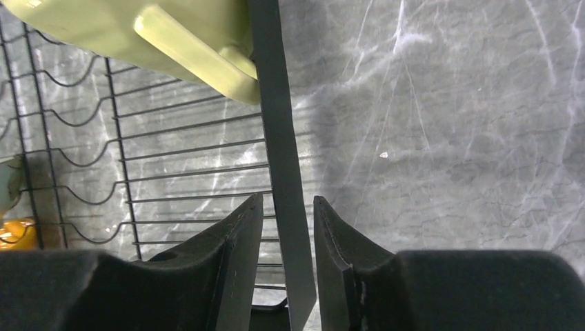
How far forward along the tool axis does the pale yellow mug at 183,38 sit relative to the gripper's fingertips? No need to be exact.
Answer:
2 inches.
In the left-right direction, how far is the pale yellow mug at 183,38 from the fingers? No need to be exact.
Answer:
2 inches to the left.
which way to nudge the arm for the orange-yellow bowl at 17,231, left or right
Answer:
Left.
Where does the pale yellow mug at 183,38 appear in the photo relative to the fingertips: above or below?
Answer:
Above.
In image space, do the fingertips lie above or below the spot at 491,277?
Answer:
Above.
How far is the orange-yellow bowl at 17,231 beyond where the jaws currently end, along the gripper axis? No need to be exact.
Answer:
2 inches.
